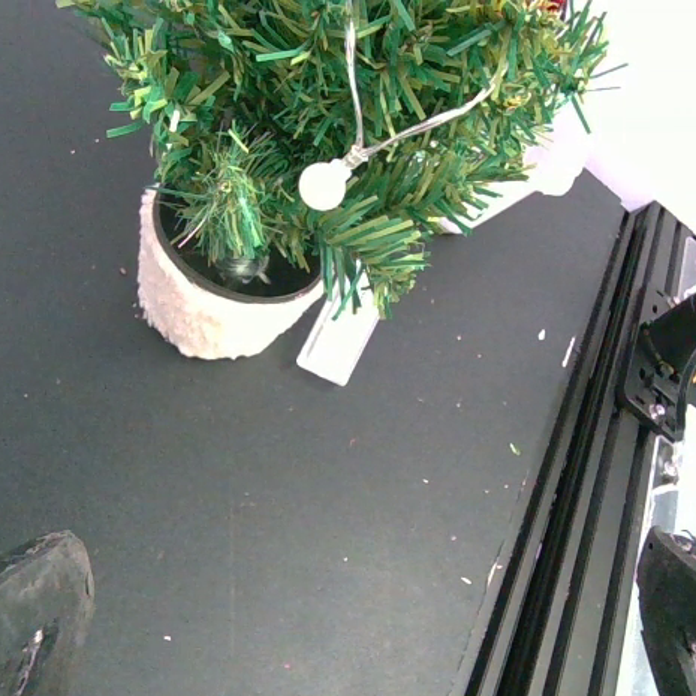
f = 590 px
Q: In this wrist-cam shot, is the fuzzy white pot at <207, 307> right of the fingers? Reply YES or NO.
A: NO
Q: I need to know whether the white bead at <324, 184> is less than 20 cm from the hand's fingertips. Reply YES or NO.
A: YES
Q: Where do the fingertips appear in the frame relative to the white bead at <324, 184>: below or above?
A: below
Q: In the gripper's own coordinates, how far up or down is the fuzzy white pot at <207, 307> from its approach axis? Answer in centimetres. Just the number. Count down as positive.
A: 2.6
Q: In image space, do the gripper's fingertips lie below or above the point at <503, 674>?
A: above
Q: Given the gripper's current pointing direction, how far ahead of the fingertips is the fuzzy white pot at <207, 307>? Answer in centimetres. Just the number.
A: 19.1
